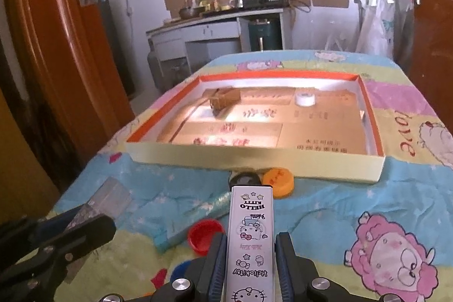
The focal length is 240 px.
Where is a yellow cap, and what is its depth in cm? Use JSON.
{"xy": [277, 177], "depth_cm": 21.5}
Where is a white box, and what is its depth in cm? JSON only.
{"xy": [250, 269], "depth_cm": 10.9}
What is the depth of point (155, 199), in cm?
23.3
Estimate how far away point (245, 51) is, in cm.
166.6
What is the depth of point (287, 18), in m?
1.480
